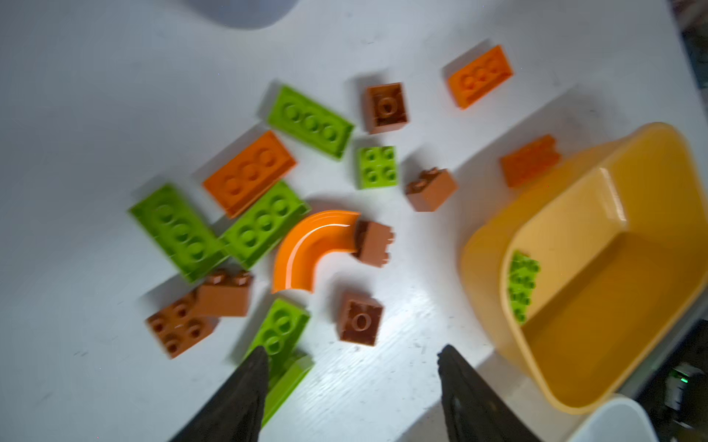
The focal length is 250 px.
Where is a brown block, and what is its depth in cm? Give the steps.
Pixel: (429, 192)
Edge pixels: (419, 177), (443, 202)
Span in pixels = sqrt((443 - 419)^2 + (202 - 177)^2) = 35 px
Physical span: about 2.7 cm
Distance from the camera = focal length * physical span / span in pixels = 250 * 2.7 / 35 = 19.3 cm
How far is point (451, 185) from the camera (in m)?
0.210
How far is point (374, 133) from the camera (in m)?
0.215
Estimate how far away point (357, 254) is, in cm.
20.2
